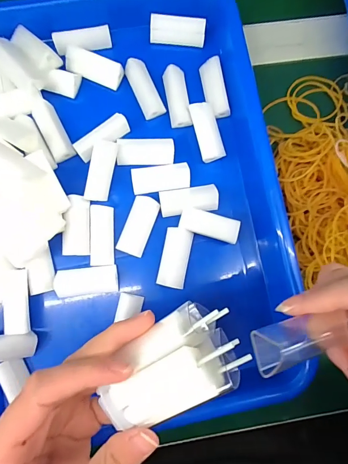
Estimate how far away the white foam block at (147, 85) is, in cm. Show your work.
Endpoints: (129, 58), (157, 117)
Real size ≈ 5.2 cm
Apparent size = √((157 − 129)² + (117 − 58)²) = 65 px
Focal length ≈ 330 px
Distance from the camera = focal length × real size / apparent size = 330 × 5.2 / 65 = 26.4 cm
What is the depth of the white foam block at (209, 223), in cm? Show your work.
Endpoints: (181, 216), (239, 233)
Real size ≈ 4.7 cm
Apparent size = √((239 − 181)² + (233 − 216)²) = 60 px
Distance from the camera = focal length × real size / apparent size = 330 × 4.7 / 60 = 25.9 cm
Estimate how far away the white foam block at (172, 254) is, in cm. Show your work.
Endpoints: (181, 228), (169, 287)
Real size ≈ 4.7 cm
Apparent size = √((181 − 169)² + (287 − 228)²) = 60 px
Distance from the camera = focal length × real size / apparent size = 330 × 4.7 / 60 = 25.9 cm
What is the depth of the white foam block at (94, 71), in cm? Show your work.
Endpoints: (65, 55), (122, 79)
Real size ≈ 5.0 cm
Apparent size = √((122 − 65)² + (79 − 55)²) = 62 px
Distance from the camera = focal length × real size / apparent size = 330 × 5.0 / 62 = 26.6 cm
